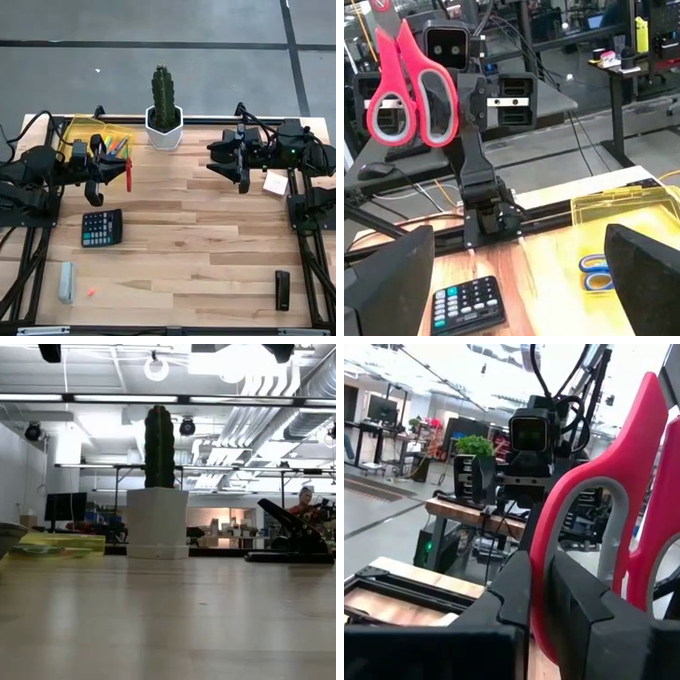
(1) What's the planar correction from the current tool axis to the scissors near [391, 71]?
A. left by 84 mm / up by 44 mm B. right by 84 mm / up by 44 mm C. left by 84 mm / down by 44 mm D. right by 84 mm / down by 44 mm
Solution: A.
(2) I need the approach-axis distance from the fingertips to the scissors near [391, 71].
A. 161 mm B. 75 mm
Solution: A.
